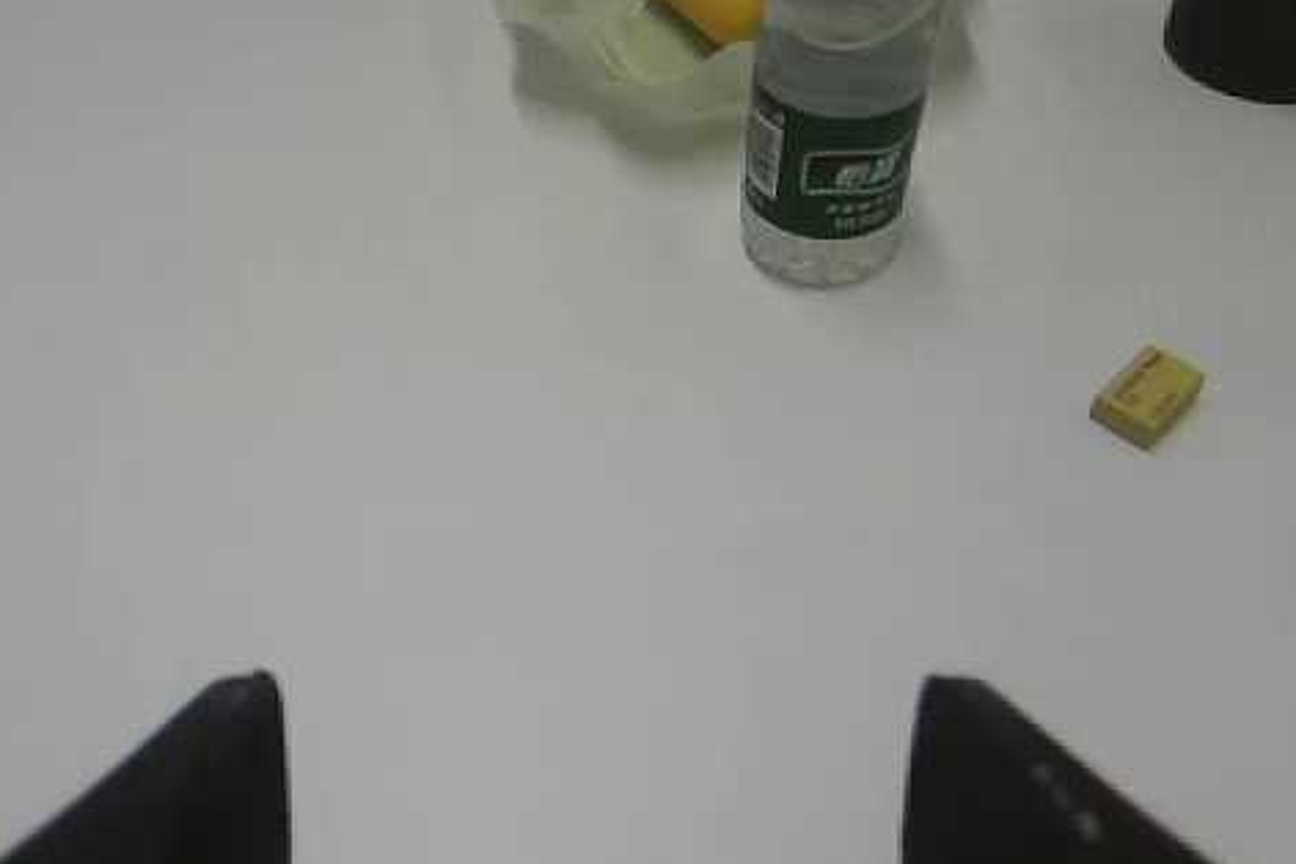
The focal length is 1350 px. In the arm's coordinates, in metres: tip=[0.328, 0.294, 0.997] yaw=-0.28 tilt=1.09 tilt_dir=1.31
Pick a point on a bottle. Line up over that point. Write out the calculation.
Bottle: pixel (851, 4)
Spot straight below the gripper: below the image
Gap right in the image ~ 0.079 m
Gap up in the image ~ 0.317 m
Image right, in the arm's axes = (cos(yaw), sin(yaw)) = (cos(-0.28), sin(-0.28)) = (0.961, -0.276)
Image up, in the arm's axes = (-sin(yaw), cos(yaw)) = (0.276, 0.961)
Move = gap right * image right + gap up * image up = 0.079 * (0.961, -0.276) + 0.317 * (0.276, 0.961) = (0.163, 0.283) m
Goal = tip + move = (0.328, 0.294) + (0.163, 0.283) = (0.491, 0.577) m
Distance to move = sqrt(0.163**2 + 0.283**2) = 0.327 m
Already lined up (within 0.02 m)? 0.327 >= 0.02, so no
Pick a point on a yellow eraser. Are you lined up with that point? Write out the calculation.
Yellow eraser: pixel (1157, 389)
Spot straight below the gripper: below the image
Gap right in the image ~ 0.184 m
Gap up in the image ~ 0.248 m
Image right, in the arm's axes = (cos(yaw), sin(yaw)) = (cos(-0.28), sin(-0.28)) = (0.961, -0.276)
Image up, in the arm's axes = (-sin(yaw), cos(yaw)) = (0.276, 0.961)
Move = gap right * image right + gap up * image up = 0.184 * (0.961, -0.276) + 0.248 * (0.276, 0.961) = (0.245, 0.188) m
Goal = tip + move = (0.328, 0.294) + (0.245, 0.188) = (0.573, 0.482) m
Distance to move = sqrt(0.245**2 + 0.188**2) = 0.309 m
Lined up (within 0.02 m)? 0.309 >= 0.02, so no
